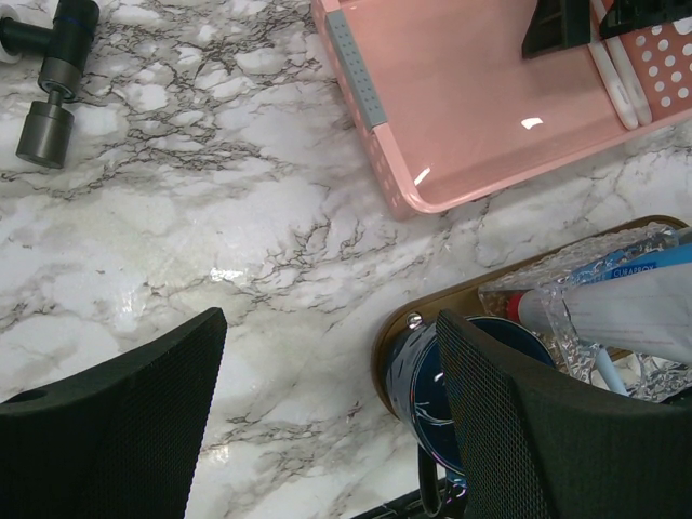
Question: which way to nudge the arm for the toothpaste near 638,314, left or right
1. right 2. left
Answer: 1

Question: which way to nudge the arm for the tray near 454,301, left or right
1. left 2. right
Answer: 2

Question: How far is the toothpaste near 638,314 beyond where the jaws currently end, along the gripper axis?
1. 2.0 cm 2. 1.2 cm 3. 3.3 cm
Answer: 3

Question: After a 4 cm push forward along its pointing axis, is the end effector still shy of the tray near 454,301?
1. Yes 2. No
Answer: 1

